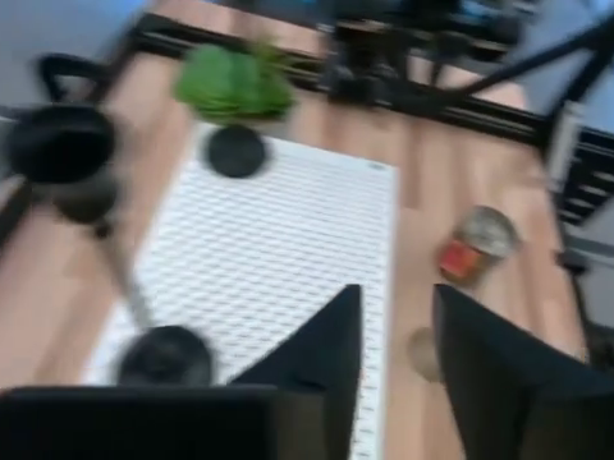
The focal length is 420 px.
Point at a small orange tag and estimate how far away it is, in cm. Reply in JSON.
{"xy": [459, 256], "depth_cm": 54.6}
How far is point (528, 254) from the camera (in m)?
0.68
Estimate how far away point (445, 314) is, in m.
0.09
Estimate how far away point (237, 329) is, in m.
0.37
